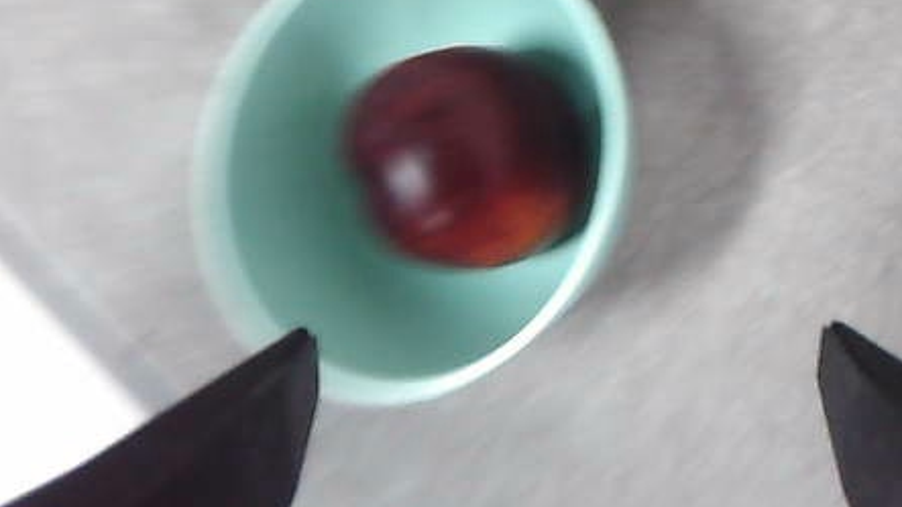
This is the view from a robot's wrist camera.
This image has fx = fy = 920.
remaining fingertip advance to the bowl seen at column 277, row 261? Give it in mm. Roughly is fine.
around 129mm
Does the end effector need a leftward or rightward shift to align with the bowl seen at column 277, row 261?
left
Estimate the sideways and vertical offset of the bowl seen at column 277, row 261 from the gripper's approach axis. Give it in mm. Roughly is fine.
left by 84mm, down by 57mm
